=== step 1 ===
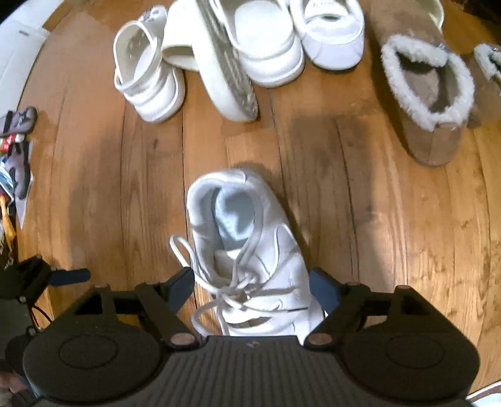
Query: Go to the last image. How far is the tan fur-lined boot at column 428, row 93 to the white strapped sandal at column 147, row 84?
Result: About 34.8 cm.
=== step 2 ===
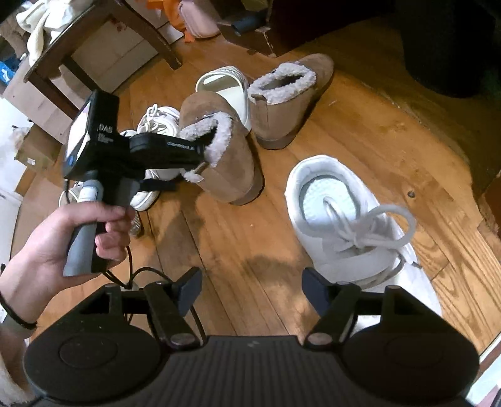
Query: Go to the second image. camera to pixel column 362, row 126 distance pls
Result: About 30.7 cm.
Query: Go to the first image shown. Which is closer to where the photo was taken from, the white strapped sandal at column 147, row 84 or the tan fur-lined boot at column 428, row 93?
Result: The tan fur-lined boot.
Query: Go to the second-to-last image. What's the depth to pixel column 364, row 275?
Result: About 21.8 cm.
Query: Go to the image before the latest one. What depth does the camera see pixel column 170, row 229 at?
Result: About 28.7 cm.
